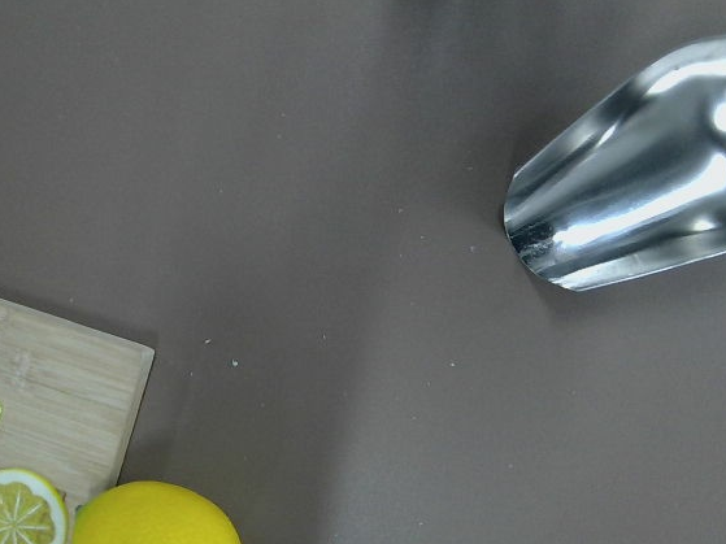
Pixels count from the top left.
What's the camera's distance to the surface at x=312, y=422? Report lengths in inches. Along the camera's viewing axis, the surface at x=312, y=422 is 13 in out.
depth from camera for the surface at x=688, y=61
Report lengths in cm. The distance between the lens and the surface at x=688, y=61 is 29 cm.
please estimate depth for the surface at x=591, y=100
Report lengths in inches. From the viewpoint of this photo, the surface at x=591, y=100 is 13 in away.
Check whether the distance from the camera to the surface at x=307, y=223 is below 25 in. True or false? True
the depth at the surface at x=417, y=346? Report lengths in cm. From where the picture was taken, the surface at x=417, y=346 is about 33 cm away.
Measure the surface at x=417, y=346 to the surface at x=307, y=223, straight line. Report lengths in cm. The estimated distance from the surface at x=307, y=223 to the surface at x=417, y=346 is 9 cm.
